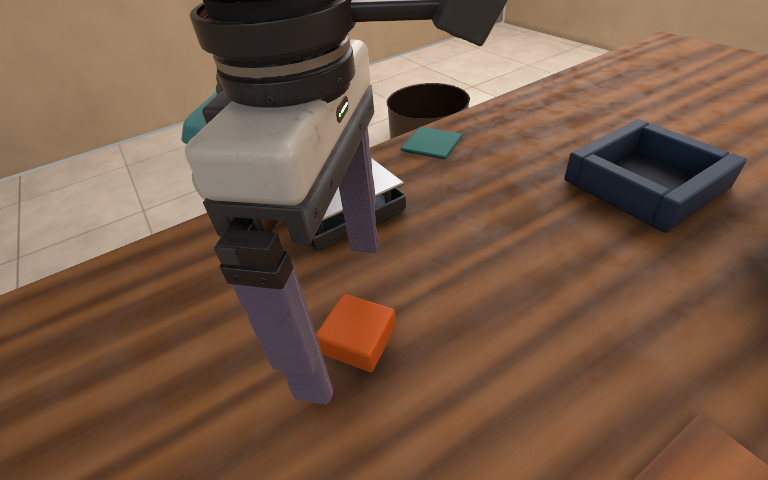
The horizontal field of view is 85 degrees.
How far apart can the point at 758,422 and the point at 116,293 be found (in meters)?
0.564

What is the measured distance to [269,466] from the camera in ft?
0.988

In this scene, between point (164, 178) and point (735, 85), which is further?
point (164, 178)

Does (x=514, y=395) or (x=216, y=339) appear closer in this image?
(x=514, y=395)

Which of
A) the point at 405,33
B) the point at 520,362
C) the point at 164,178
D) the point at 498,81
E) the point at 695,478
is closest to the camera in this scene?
the point at 695,478

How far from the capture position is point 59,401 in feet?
1.158

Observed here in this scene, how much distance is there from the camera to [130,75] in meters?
2.355

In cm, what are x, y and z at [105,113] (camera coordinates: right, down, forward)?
(-156.7, -71.2, 238.5)

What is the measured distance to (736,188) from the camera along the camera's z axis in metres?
0.487

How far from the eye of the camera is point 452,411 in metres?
0.320

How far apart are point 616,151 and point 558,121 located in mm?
133

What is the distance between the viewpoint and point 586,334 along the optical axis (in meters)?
0.360

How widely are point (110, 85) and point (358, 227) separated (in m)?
2.609

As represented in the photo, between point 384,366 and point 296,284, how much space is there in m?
0.179

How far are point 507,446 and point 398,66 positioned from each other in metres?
3.070

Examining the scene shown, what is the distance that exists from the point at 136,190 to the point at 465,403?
86.90 inches

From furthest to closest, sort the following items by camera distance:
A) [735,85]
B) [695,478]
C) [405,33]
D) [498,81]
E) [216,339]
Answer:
[405,33] → [498,81] → [735,85] → [216,339] → [695,478]

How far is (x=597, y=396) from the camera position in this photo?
32.0cm

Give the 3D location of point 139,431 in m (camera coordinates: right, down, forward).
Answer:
(-0.189, 0.148, 0.328)

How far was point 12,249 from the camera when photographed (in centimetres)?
181.3

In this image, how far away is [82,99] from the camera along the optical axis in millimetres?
2293

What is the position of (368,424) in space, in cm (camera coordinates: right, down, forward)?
(-1.2, 13.8, 31.8)

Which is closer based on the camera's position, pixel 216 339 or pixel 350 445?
pixel 350 445
